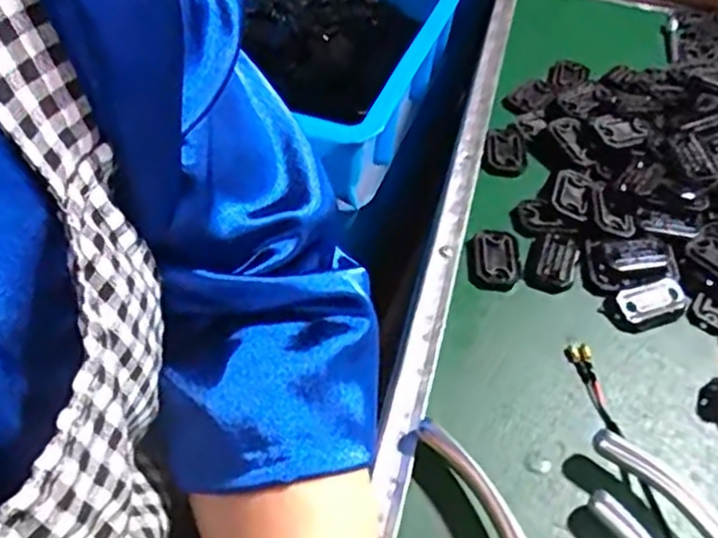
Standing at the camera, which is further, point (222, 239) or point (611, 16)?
point (611, 16)

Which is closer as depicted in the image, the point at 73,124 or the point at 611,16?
the point at 73,124

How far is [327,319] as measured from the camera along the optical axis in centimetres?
28.1

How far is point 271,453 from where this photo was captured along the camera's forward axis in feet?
0.840

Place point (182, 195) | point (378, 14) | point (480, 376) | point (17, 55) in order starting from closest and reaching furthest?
1. point (17, 55)
2. point (182, 195)
3. point (480, 376)
4. point (378, 14)

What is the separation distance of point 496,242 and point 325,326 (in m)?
0.185

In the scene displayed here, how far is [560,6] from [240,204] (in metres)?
0.507

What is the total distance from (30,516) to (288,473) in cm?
10.9

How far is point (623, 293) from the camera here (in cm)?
41.5

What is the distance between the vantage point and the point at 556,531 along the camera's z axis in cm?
33.1

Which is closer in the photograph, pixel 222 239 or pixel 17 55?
pixel 17 55

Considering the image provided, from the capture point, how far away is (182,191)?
231 millimetres

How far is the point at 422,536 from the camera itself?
0.321 metres

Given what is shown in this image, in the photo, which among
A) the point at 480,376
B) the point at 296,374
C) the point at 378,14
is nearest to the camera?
the point at 296,374

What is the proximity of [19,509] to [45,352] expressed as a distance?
0.156 feet

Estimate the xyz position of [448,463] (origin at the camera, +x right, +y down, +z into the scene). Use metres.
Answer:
(0.042, 0.092, 0.336)

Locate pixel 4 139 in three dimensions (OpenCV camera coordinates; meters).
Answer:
(-0.088, -0.032, 0.176)

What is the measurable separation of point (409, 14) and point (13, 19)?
0.805m

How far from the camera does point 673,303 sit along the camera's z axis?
41.3cm

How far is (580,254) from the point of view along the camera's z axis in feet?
1.410

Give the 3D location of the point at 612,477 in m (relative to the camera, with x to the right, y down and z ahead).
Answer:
(0.125, 0.103, 0.349)

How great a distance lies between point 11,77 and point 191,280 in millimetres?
102

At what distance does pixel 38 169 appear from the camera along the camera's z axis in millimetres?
184
